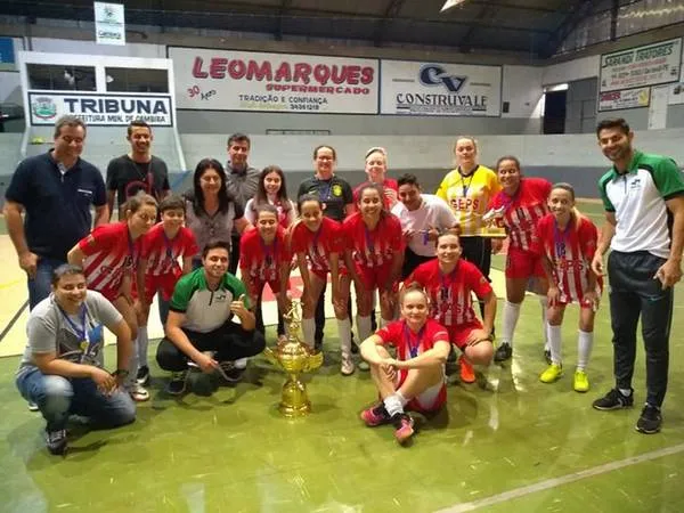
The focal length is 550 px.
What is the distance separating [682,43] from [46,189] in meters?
18.6

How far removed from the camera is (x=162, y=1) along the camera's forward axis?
1634 cm

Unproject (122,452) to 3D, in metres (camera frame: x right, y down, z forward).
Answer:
(-1.23, 1.09, 3.09)

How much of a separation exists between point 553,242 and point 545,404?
3.74 feet

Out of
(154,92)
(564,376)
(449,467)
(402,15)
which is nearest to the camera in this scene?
(449,467)

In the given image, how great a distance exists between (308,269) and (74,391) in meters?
1.83

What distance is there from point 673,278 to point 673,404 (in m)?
1.13

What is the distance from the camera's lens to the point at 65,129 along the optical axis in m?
3.42

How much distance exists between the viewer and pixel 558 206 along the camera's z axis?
3.85 metres

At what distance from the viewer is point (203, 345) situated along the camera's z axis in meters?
3.88

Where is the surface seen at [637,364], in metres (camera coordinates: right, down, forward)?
(2.36, 0.86, 4.41)

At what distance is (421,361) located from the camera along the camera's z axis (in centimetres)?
320

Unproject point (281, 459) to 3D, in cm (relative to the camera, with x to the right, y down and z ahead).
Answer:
(-33, 111, 301)

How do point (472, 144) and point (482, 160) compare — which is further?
point (482, 160)

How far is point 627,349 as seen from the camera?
138 inches

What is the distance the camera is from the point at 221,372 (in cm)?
397

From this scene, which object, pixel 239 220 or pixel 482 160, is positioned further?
pixel 482 160

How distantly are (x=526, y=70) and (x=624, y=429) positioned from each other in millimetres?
20212

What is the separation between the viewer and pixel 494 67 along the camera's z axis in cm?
2048

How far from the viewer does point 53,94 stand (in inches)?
551

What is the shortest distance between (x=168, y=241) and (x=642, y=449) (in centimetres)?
323

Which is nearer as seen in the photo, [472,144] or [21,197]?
[21,197]

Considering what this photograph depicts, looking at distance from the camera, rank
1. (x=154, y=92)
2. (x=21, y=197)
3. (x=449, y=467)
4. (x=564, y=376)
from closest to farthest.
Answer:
(x=449, y=467) < (x=21, y=197) < (x=564, y=376) < (x=154, y=92)
